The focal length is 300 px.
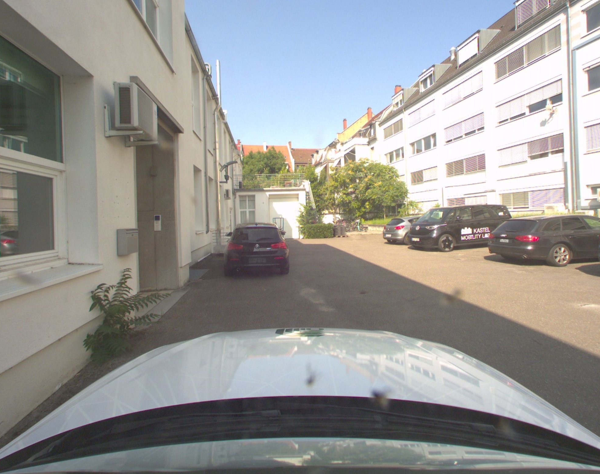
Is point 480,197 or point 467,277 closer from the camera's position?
point 467,277

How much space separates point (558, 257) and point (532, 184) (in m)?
13.1

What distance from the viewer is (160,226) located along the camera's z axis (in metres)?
6.39

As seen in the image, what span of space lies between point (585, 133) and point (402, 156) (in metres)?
18.0

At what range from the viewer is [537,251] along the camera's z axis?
27.3 feet

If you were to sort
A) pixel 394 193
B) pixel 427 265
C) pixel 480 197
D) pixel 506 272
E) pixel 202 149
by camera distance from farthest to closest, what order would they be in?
pixel 394 193 → pixel 480 197 → pixel 202 149 → pixel 427 265 → pixel 506 272

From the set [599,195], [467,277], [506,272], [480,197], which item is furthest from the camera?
[480,197]

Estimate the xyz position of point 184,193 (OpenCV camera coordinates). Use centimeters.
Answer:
(-276, -103, 692)

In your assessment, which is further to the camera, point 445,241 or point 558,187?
point 558,187

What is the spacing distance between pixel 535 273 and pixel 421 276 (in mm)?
2924

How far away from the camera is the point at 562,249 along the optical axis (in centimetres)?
837

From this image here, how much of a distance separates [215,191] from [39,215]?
11.6 m

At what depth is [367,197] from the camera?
98.3 ft

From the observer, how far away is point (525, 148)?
1886 centimetres

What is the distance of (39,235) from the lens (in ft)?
10.7

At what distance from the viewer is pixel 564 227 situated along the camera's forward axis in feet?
27.8

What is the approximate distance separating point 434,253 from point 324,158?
41.9 meters

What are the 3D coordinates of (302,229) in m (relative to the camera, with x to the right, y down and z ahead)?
(0.14, -0.64, 23.78)

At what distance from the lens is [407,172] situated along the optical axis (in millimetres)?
31241

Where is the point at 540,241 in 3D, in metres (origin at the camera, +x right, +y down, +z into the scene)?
(6.64, 0.10, 8.34)

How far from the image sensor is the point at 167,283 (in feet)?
21.5

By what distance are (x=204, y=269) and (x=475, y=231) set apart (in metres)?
11.0

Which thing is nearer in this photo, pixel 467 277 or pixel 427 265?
pixel 467 277
